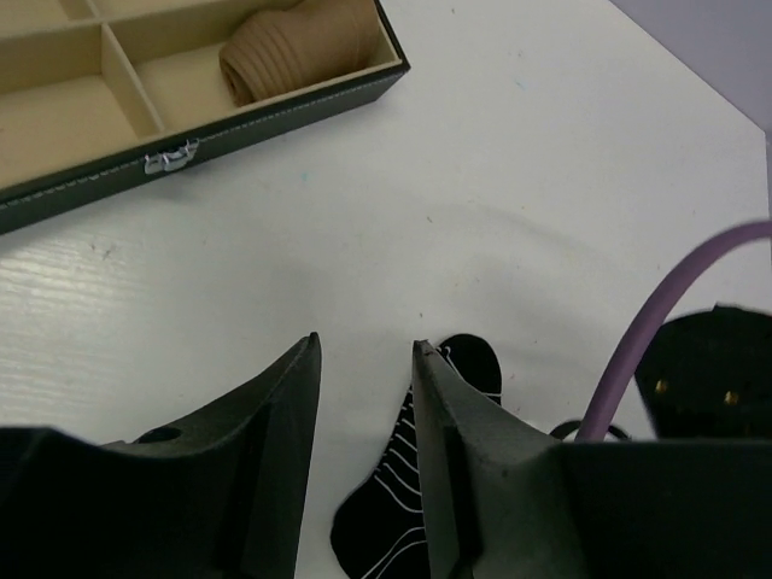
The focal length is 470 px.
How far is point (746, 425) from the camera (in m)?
0.154
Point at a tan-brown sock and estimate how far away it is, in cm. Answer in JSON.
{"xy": [282, 51], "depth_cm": 26.5}
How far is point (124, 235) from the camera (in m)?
0.258
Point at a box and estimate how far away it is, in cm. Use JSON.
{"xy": [116, 101], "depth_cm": 25.7}
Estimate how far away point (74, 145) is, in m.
0.245
